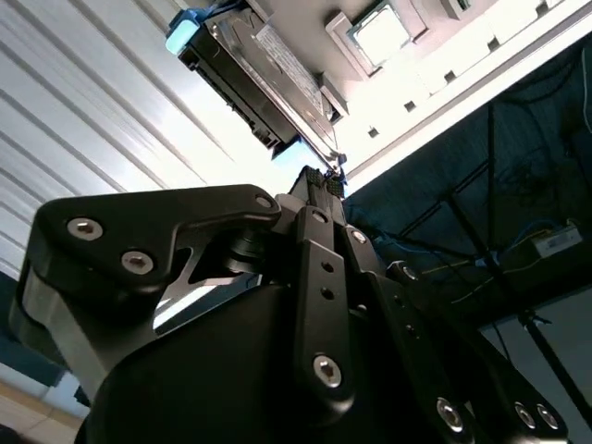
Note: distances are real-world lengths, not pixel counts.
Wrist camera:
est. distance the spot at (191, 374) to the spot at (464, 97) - 13.4 inches
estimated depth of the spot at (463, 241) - 54.8 inches
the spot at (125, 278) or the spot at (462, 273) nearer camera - The spot at (125, 278)
